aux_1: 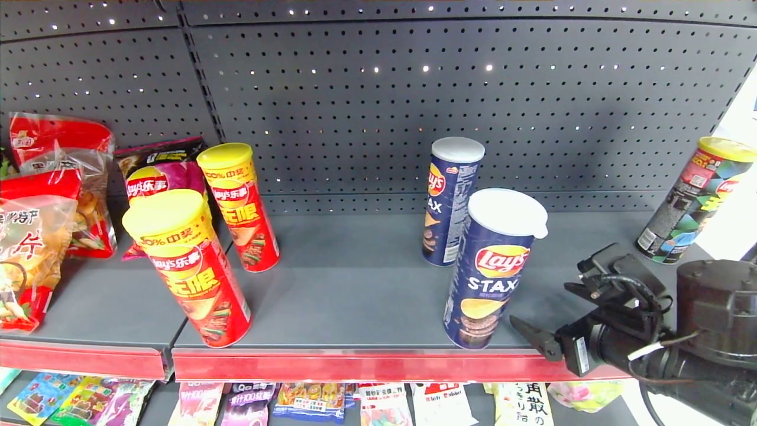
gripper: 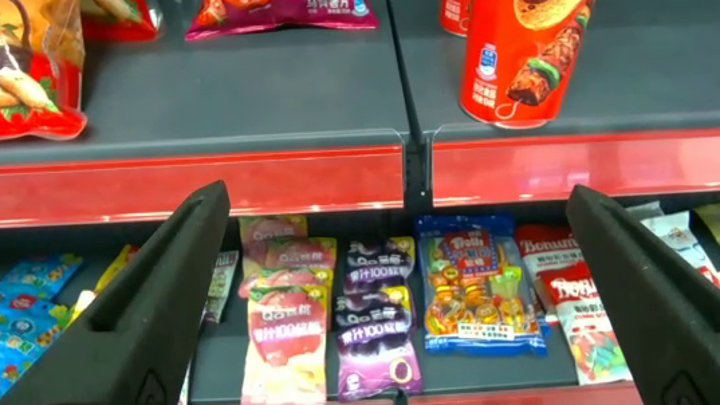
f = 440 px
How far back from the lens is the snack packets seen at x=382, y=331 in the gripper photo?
about 58.6 cm

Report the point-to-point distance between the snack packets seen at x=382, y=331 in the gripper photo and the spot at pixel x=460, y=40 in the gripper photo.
about 38.2 cm

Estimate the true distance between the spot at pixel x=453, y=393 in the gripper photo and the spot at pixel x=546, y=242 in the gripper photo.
about 27.3 cm

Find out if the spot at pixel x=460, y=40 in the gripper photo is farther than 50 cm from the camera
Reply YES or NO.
NO

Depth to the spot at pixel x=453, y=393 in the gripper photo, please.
about 54.6 cm

